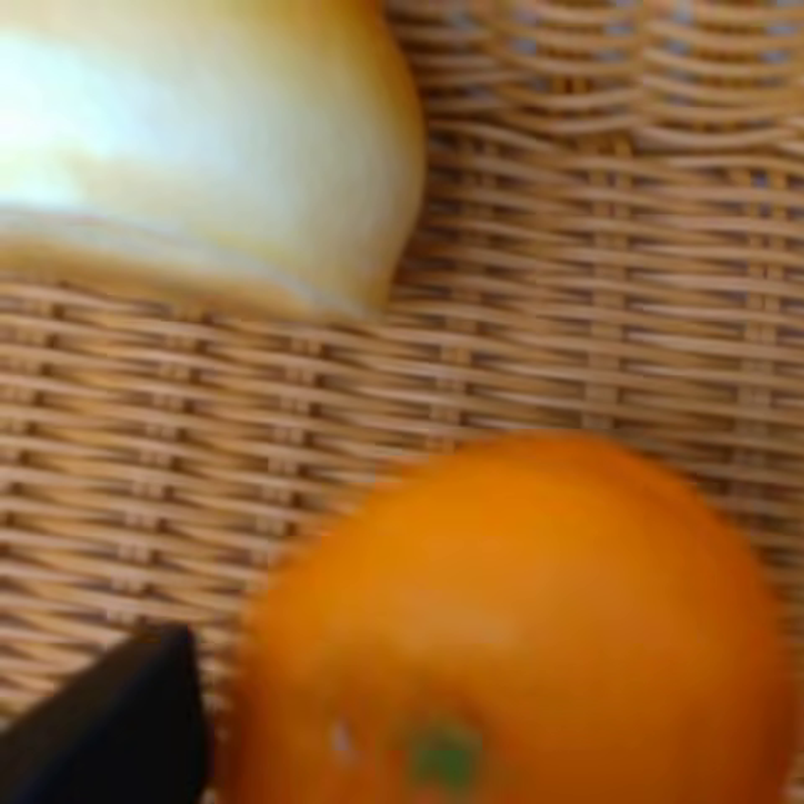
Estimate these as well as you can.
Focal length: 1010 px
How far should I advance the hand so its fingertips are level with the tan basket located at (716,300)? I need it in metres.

Approximately 0.075 m

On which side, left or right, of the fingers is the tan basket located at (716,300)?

Right

